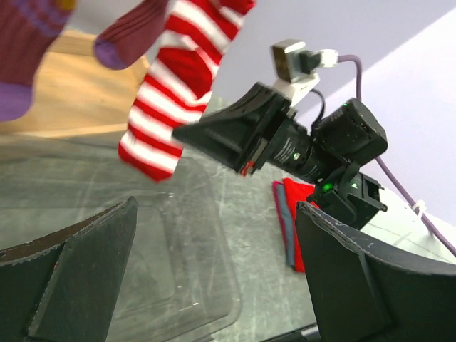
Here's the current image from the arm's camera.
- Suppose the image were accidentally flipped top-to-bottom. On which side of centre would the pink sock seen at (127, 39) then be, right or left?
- Left
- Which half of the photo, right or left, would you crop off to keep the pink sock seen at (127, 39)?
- Right
